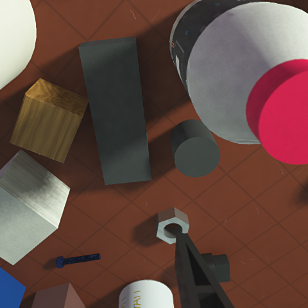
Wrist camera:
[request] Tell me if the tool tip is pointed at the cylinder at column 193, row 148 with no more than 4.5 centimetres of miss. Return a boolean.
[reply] false
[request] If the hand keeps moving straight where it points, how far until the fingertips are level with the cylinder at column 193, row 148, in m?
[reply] 0.101 metres
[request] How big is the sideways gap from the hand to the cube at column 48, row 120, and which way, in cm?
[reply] left by 2.6 centimetres
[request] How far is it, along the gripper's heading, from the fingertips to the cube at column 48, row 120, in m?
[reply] 0.098 metres
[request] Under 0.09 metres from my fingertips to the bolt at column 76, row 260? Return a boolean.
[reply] false
